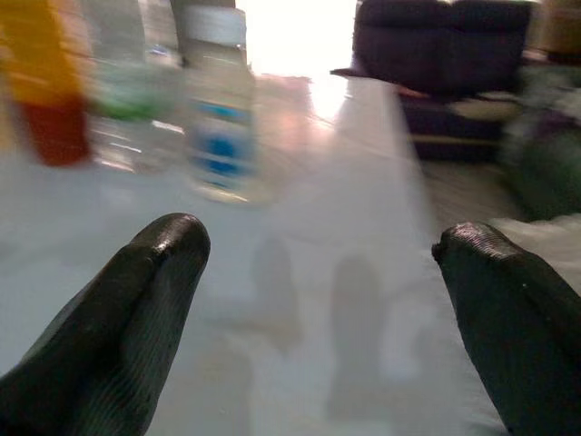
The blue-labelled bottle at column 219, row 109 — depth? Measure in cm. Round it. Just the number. 28
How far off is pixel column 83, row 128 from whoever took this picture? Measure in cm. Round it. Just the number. 35
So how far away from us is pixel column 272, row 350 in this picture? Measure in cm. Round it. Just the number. 21
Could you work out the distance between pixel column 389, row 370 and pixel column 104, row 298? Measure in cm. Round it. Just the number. 19
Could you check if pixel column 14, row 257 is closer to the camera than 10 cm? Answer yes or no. No.
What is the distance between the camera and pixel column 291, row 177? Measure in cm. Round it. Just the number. 40
